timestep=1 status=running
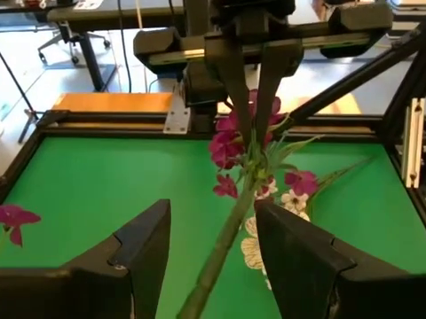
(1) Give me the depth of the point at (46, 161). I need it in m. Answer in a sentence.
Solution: The point at (46, 161) appears at a camera distance of 0.578 m.
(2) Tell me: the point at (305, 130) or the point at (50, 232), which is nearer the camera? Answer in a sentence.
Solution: Between the point at (50, 232) and the point at (305, 130), the nearer to the camera turns out to be the point at (50, 232).
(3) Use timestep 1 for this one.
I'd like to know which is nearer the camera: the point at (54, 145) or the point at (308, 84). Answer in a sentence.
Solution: Looking at the point at (54, 145) and the point at (308, 84), what sits nearer the lens is the point at (54, 145).
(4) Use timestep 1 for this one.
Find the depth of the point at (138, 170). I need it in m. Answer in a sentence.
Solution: From the lens, the point at (138, 170) is about 0.569 m away.
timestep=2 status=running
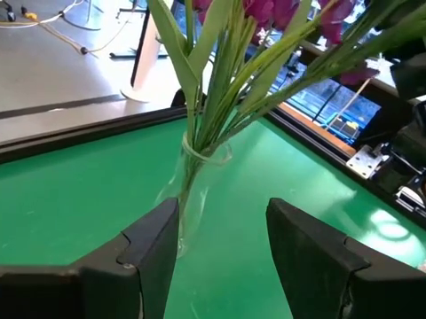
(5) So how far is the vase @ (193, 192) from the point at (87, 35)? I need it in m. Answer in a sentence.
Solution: The distance from the vase @ (193, 192) to the point at (87, 35) is 3.175 m.
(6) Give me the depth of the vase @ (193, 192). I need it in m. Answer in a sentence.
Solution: The photo places the vase @ (193, 192) at a depth of 0.236 m.
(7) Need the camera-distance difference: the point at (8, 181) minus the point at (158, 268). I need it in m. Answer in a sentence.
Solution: Along the depth axis, the point at (8, 181) lies beyond the point at (158, 268) by 0.242 m.
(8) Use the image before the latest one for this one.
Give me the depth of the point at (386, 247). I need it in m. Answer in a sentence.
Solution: The point at (386, 247) sits 0.462 m from the camera.
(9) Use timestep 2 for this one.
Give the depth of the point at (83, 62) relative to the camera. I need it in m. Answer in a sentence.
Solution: Measured from the camera, the point at (83, 62) is 2.421 m away.
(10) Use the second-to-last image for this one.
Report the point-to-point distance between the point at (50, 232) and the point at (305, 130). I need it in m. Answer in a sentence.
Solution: The point at (305, 130) lies at a distance from the point at (50, 232) of about 0.528 m.
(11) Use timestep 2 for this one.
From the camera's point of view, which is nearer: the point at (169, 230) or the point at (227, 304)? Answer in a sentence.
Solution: Measured from the camera, the closer of the point at (169, 230) and the point at (227, 304) is the point at (169, 230).
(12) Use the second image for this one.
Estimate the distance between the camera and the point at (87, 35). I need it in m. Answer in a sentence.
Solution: The camera is separated from the point at (87, 35) by 2.842 m.
